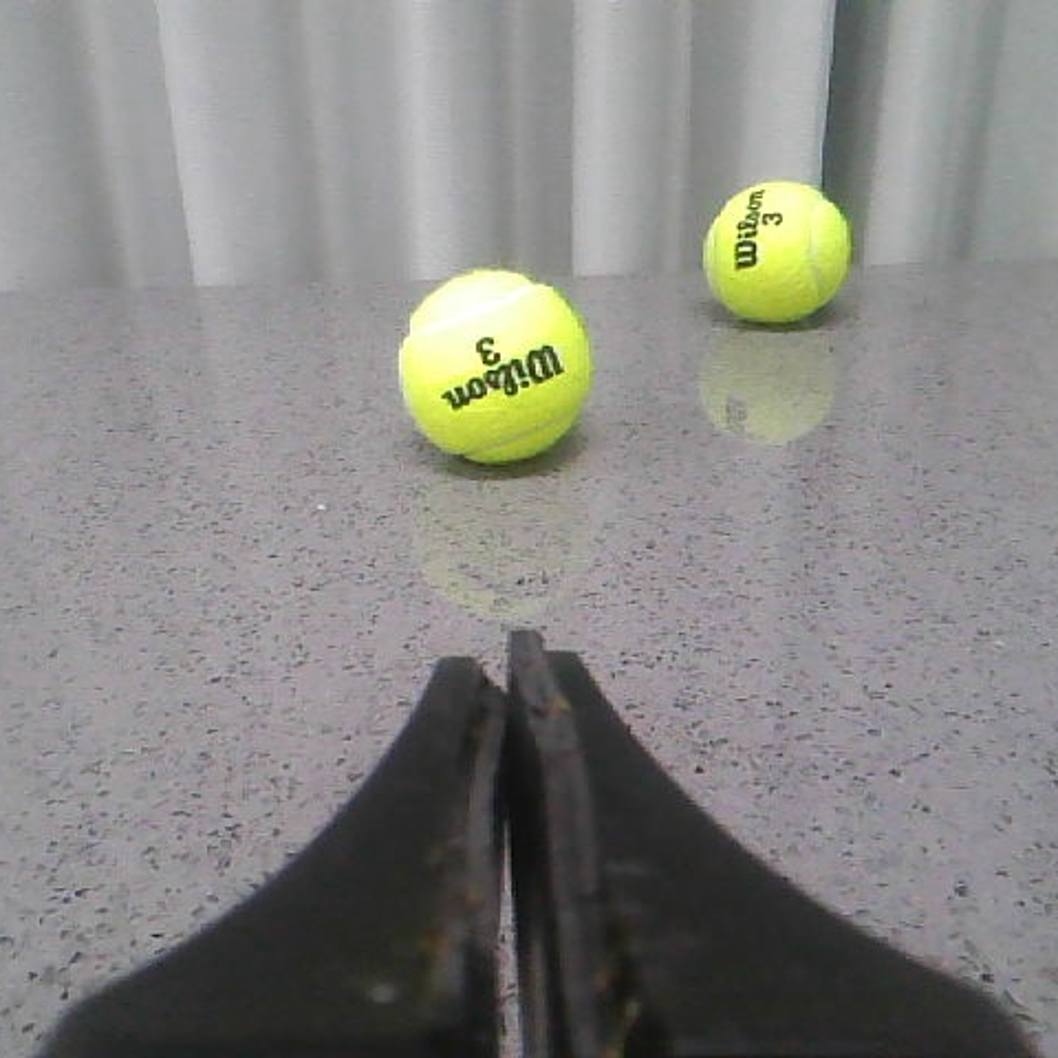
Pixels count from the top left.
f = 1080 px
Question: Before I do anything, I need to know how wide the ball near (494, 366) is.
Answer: The breadth of the ball near (494, 366) is about 67 mm.

